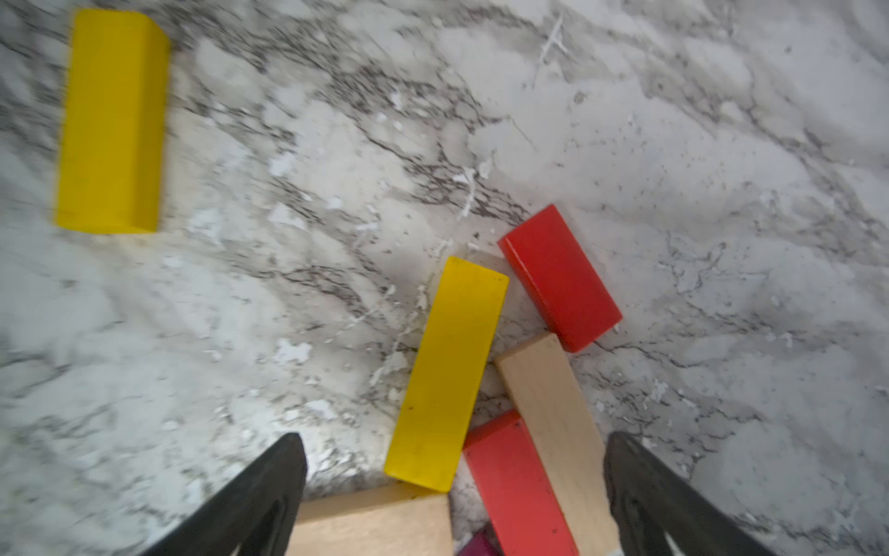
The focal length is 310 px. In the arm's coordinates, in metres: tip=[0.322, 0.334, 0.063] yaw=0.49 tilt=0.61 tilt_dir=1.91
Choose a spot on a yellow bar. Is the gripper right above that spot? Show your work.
Yellow bar: at (446, 372)
Spot straight below the gripper: (438, 415)
Offset right in the image ≈ 0.003 m
Offset up in the image ≈ 0.016 m
Image right, in the arm's axes = (cos(yaw), sin(yaw)) = (cos(0.49), sin(0.49)) = (0.882, 0.471)
Image up, in the arm's axes = (-sin(yaw), cos(yaw)) = (-0.471, 0.882)
Move = offset right × image right + offset up × image up = 0.003 × (0.882, 0.471) + 0.016 × (-0.471, 0.882) = (-0.005, 0.016) m
Target = tip + move = (0.322, 0.334) + (-0.005, 0.016) = (0.317, 0.350) m
Distance to move = √((-0.005)² + 0.016²) = 0.017 m
Lined up (within 0.02 m)? 0.017 < 0.02, so yes
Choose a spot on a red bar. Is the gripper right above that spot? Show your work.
Red bar: at (516, 487)
Spot straight below the gripper: (438, 415)
Offset right in the image ≈ 0.034 m
Offset up in the image ≈ -0.028 m
Image right, in the arm's axes = (cos(yaw), sin(yaw)) = (cos(0.49), sin(0.49)) = (0.882, 0.471)
Image up, in the arm's axes = (-sin(yaw), cos(yaw)) = (-0.471, 0.882)
Move = offset right × image right + offset up × image up = 0.034 × (0.882, 0.471) + (-0.028) × (-0.471, 0.882) = (0.043, -0.009) m
Target = tip + move = (0.322, 0.334) + (0.043, -0.009) = (0.365, 0.325) m
Distance to move = √(0.043² + (-0.009)²) = 0.044 m
Lined up (within 0.02 m)? 0.044 ≥ 0.02, so no
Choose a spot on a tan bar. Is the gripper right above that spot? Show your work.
Tan bar: at (552, 424)
Spot straight below the gripper: (438, 415)
Offset right in the image ≈ 0.051 m
Offset up in the image ≈ -0.004 m
Image right, in the arm's axes = (cos(yaw), sin(yaw)) = (cos(0.49), sin(0.49)) = (0.882, 0.471)
Image up, in the arm's axes = (-sin(yaw), cos(yaw)) = (-0.471, 0.882)
Move = offset right × image right + offset up × image up = 0.051 × (0.882, 0.471) + (-0.004) × (-0.471, 0.882) = (0.047, 0.020) m
Target = tip + move = (0.322, 0.334) + (0.047, 0.020) = (0.369, 0.354) m
Distance to move = √(0.047² + 0.020²) = 0.051 m
Lined up (within 0.02 m)? 0.051 ≥ 0.02, so no
